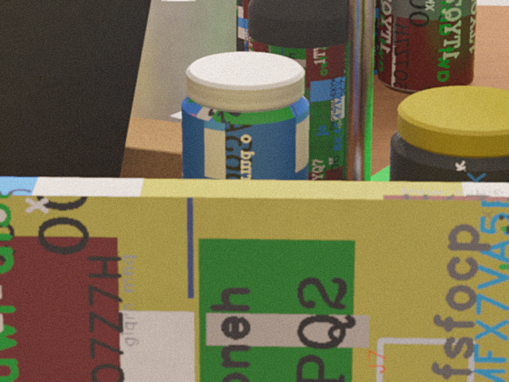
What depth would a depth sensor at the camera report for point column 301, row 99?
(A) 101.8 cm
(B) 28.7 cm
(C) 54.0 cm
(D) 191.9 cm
A
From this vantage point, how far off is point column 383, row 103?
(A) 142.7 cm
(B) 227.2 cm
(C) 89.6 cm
A
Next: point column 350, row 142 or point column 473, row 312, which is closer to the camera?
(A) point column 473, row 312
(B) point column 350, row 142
A
